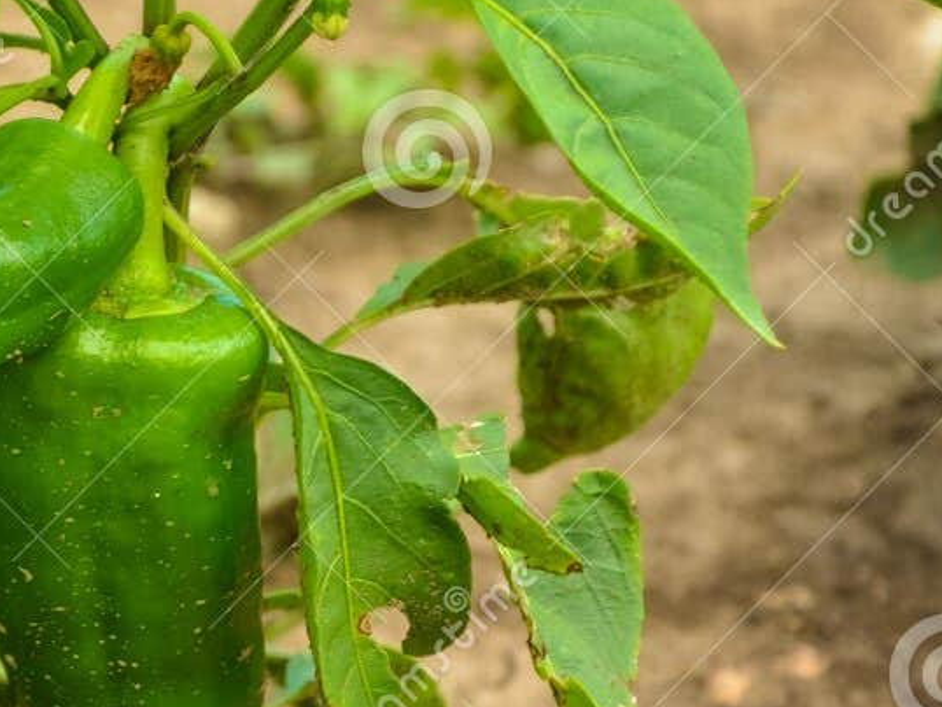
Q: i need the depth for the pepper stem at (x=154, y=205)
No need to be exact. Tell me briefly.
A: It's 559 mm away.
